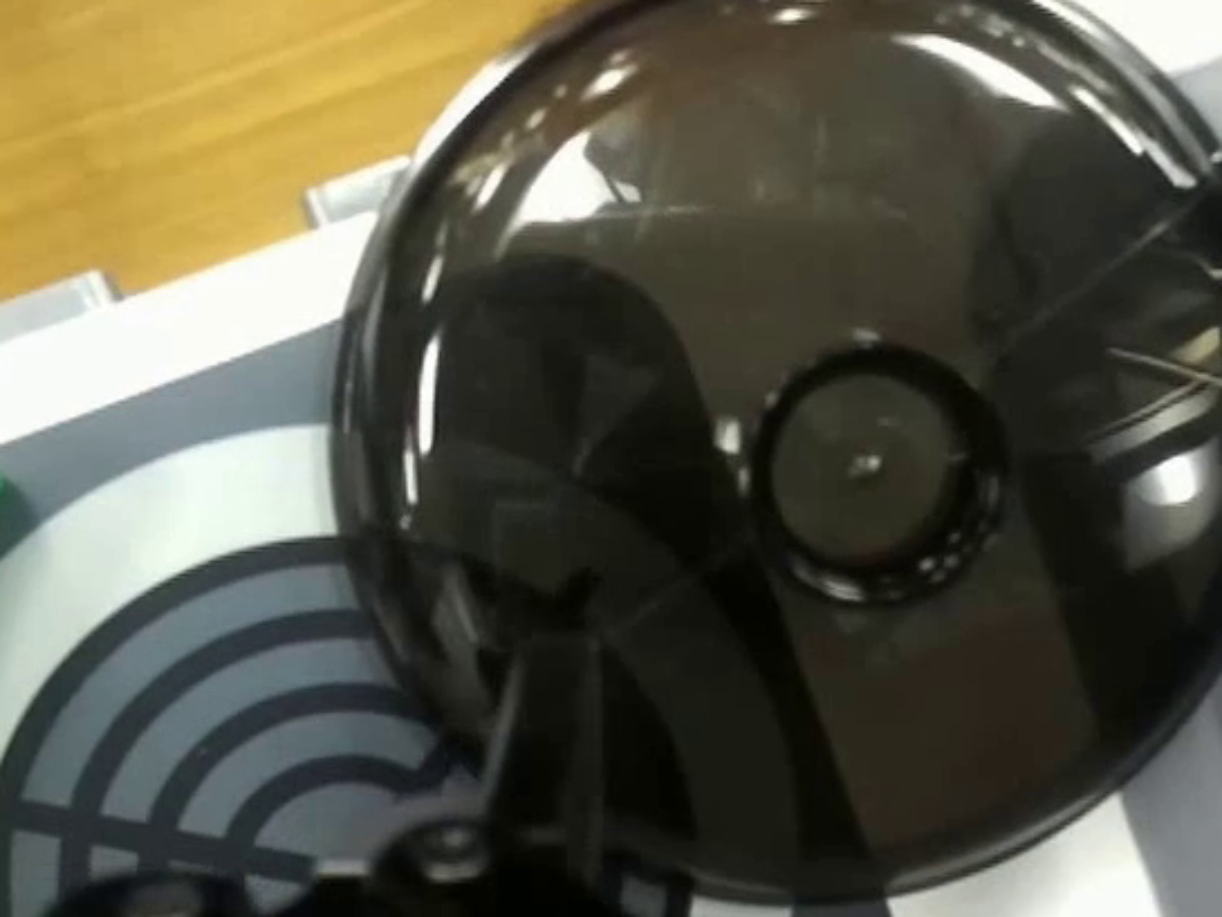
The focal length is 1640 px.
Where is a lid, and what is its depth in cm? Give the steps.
Location: (821, 375)
Endpoints: (437, 131), (1203, 686)
Size in the image = sqrt((1203 - 437)^2 + (686 - 131)^2) = 946 px
Actual size ≈ 11.8 cm
Distance = focal length * actual size / size in the image = 1640 * 11.8 / 946 = 20.5 cm
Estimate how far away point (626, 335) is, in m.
0.193
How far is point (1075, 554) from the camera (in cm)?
20.3
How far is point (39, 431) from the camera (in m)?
0.198
